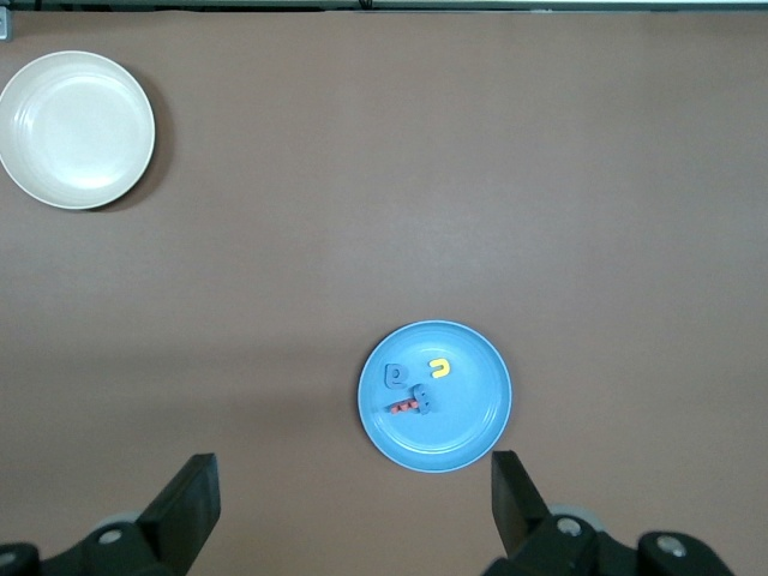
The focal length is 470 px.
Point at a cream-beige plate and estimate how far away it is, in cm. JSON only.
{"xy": [78, 131], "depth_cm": 60.1}
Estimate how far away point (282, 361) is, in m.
0.614
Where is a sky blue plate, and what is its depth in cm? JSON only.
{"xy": [462, 425], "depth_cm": 61.5}
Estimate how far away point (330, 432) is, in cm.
61.6
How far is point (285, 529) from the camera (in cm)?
61.6
